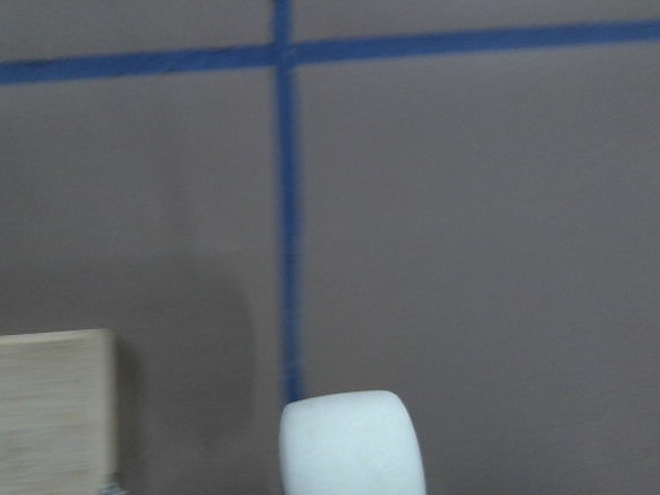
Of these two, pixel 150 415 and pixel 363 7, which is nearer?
pixel 150 415

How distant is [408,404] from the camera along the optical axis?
0.240 m

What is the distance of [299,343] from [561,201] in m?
0.136

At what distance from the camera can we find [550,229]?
0.826 feet

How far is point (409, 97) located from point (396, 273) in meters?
0.080

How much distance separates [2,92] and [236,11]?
0.107m

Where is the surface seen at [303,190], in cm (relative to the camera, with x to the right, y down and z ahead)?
(-1.2, -2.5, 24.1)

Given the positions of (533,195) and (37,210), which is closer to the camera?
(37,210)

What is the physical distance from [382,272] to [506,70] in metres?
0.109

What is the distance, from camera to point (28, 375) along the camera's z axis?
0.206 metres

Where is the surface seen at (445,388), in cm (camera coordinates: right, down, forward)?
(5.1, 6.3, 24.2)

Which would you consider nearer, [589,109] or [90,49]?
[90,49]

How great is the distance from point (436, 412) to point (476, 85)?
0.488 ft

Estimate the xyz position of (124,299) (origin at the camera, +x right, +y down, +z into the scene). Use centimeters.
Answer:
(-8.7, 2.2, 22.9)

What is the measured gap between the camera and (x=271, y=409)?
0.763 feet

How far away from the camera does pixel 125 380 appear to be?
22.6cm

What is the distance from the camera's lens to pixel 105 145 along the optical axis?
233mm

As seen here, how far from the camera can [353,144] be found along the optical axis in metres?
0.244

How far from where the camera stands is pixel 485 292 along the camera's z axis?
0.811ft

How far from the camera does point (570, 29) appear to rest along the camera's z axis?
25.7cm

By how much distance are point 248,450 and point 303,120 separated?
5.72 inches
